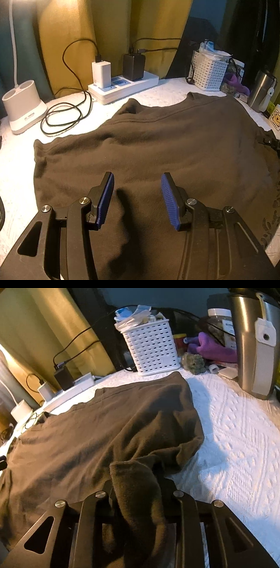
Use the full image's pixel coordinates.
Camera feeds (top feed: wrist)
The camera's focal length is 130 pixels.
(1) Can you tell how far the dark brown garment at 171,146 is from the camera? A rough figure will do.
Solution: Around 8 inches
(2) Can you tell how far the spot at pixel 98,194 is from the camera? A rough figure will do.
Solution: Around 3 inches
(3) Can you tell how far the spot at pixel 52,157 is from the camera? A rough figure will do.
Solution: Around 6 inches
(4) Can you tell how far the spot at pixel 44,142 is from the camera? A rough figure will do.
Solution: Around 7 inches
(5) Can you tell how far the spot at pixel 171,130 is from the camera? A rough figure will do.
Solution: Around 9 inches
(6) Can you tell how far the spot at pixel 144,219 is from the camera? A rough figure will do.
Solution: Around 4 inches
